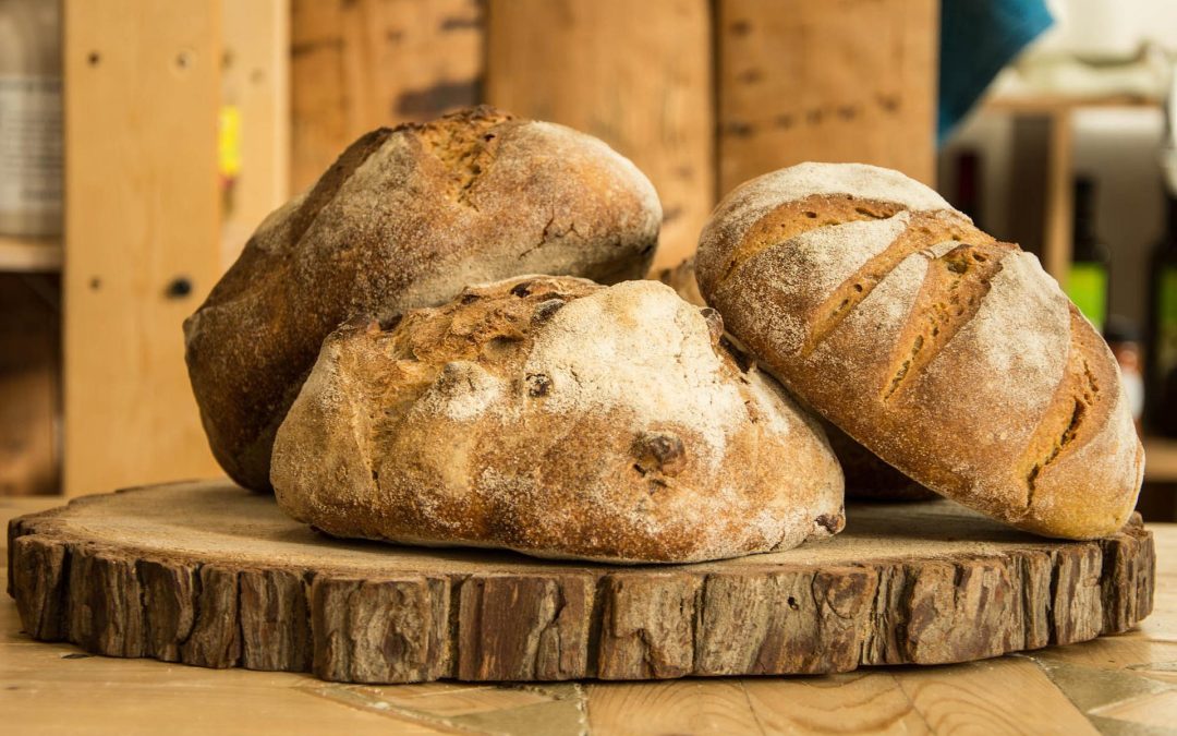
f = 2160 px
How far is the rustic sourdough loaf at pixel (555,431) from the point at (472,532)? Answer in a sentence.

I'd say 0.053 meters.

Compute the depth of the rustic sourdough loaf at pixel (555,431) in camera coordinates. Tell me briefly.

Somewhere near 0.849 meters.

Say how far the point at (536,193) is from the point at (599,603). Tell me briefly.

Looks like 0.210 meters.

